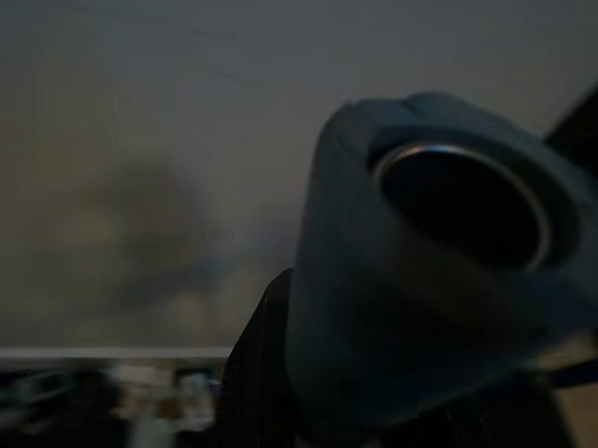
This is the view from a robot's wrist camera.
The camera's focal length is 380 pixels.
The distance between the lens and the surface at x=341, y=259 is 4.8 cm.
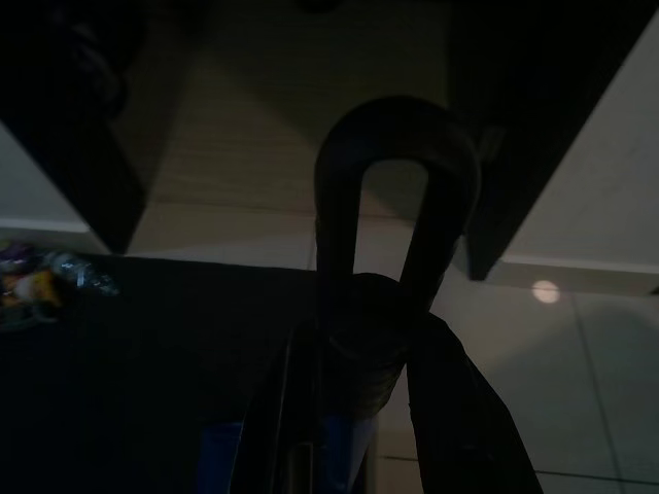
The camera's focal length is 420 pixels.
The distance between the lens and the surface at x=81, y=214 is 55.3 cm.
